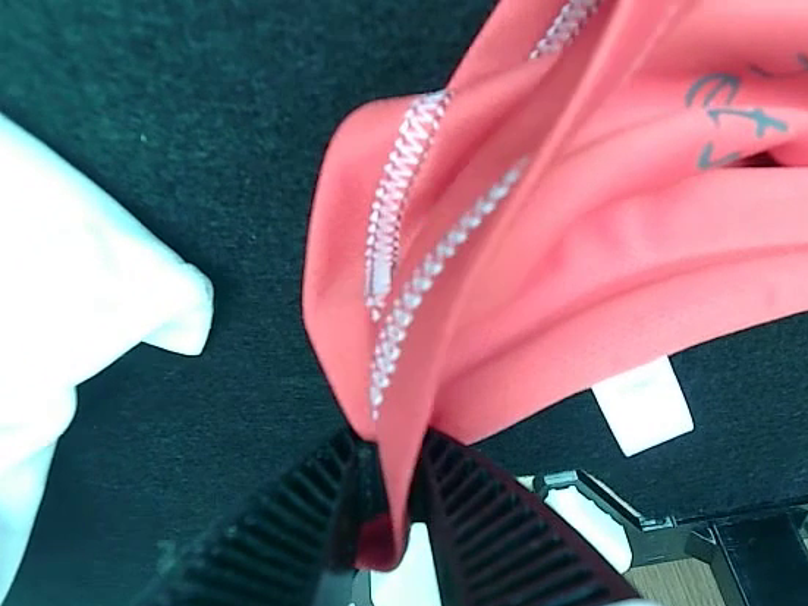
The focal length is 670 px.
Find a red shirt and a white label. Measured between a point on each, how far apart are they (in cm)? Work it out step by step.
Red shirt: at (616, 222), depth ≈ 14.6 cm
White label: at (645, 405), depth ≈ 22.8 cm
Difference in the image plane ≈ 5.7 cm
Depth difference = 22.8 − 14.6 = 8.2 cm
Straight-line distance = √(difference in the image plane² + depth difference²) = √(5.7² + 8.2²) = 10.0 cm
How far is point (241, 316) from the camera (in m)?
0.178
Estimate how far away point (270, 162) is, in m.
0.150
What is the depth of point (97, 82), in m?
0.137
